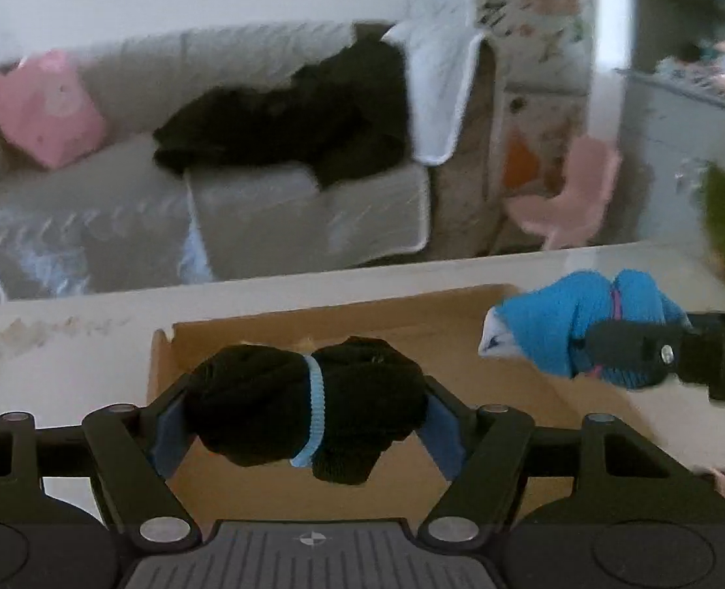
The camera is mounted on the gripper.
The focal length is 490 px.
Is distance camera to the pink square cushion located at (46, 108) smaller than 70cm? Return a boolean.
false
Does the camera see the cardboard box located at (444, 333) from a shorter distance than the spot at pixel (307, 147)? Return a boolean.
true
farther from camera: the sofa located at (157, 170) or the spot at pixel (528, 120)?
the spot at pixel (528, 120)
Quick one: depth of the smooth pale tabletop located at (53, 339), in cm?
roughly 42.2cm
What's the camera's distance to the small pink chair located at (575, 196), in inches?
roughly 55.8in
